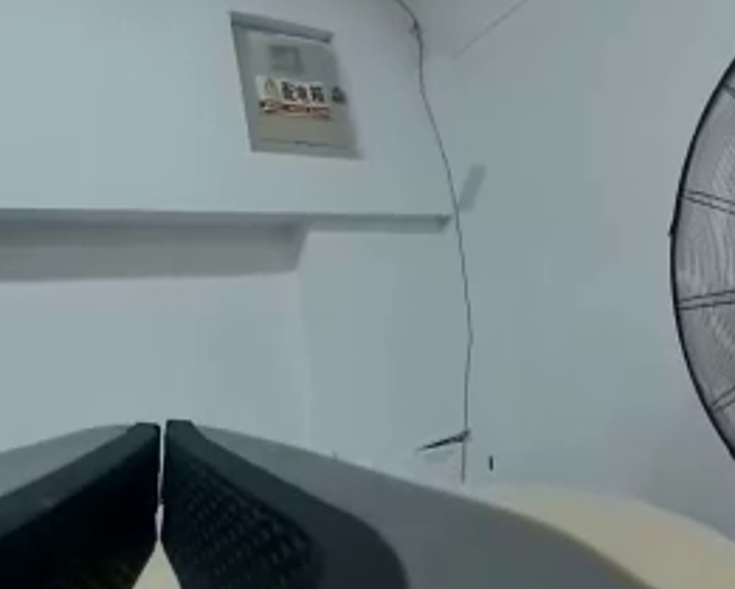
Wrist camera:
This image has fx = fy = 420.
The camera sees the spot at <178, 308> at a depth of 3.8 ft.
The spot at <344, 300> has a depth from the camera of 4.6 ft.
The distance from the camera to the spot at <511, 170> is 5.4 ft.
